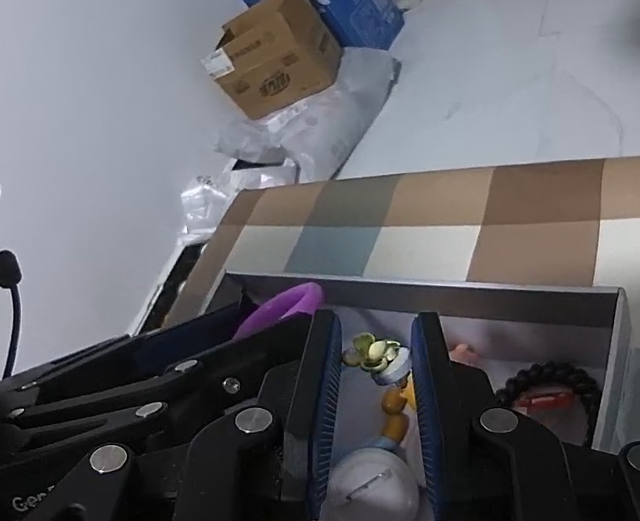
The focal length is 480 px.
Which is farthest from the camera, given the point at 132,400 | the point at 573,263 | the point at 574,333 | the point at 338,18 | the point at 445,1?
the point at 445,1

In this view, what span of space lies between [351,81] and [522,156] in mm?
473

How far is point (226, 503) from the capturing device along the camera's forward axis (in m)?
0.064

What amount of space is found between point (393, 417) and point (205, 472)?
0.139 m

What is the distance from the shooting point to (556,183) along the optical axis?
221mm

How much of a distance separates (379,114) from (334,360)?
110.0 centimetres

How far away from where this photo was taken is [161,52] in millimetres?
1076

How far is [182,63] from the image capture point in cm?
112.1

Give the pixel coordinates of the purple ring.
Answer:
(278, 308)

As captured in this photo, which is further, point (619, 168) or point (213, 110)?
point (213, 110)

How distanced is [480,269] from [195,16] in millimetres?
1181

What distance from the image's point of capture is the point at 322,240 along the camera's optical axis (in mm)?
306

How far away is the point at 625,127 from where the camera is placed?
2.258 feet

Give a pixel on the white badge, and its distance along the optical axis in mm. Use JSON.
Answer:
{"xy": [372, 503], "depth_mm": 180}

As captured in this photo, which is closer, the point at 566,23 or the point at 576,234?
the point at 576,234

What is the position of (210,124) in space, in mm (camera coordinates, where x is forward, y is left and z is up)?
(1206, 291, 346)

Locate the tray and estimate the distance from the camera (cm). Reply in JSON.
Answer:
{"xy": [613, 363], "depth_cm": 10.5}

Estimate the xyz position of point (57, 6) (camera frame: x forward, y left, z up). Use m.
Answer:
(0.859, 0.613, 0.538)

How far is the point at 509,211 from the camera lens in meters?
0.232

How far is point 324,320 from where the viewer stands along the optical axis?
11.3 centimetres
